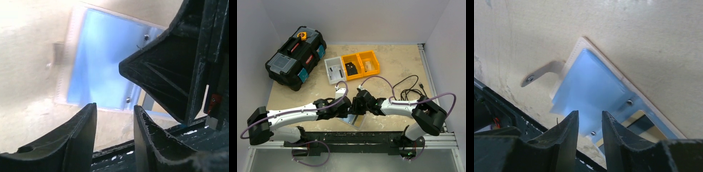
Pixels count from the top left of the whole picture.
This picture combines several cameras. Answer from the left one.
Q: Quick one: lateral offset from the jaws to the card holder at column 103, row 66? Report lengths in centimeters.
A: Left: 1.5 cm.
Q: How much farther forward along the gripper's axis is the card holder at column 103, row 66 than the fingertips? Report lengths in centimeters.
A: ~7.2 cm.
